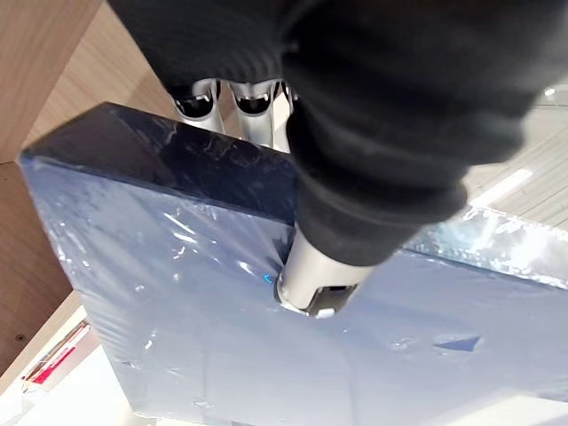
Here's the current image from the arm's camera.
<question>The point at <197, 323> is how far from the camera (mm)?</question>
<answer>139 mm.</answer>
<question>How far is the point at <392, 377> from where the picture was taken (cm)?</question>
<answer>16 cm.</answer>
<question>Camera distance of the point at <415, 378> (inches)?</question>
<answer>6 in.</answer>
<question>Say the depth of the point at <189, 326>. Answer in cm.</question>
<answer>14 cm.</answer>
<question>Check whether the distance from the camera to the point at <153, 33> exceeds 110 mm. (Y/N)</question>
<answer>N.</answer>
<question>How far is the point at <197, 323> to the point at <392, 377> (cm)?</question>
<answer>11 cm.</answer>
